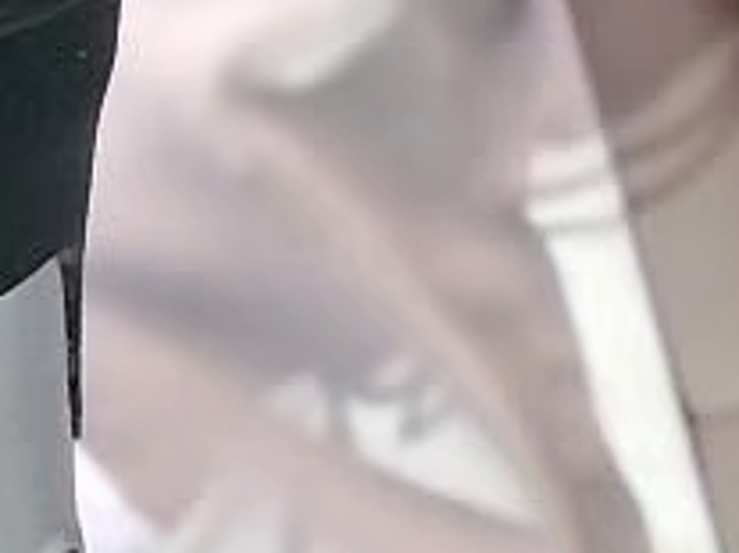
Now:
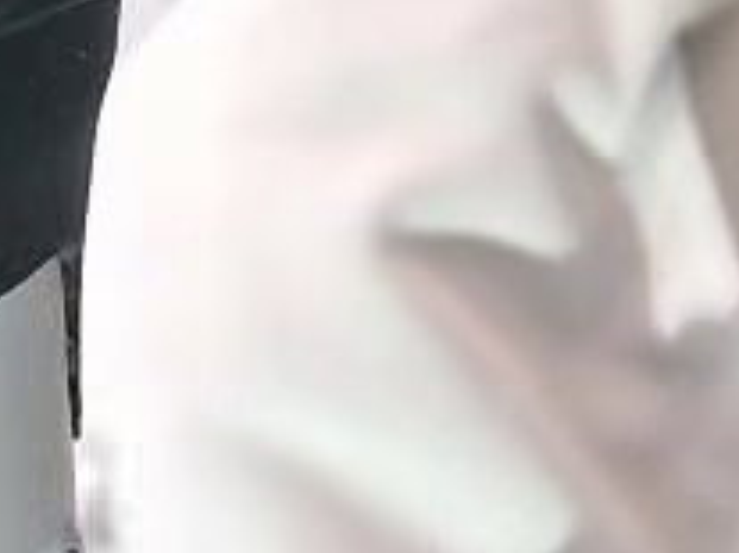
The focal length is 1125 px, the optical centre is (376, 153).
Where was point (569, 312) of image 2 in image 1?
[422, 172]
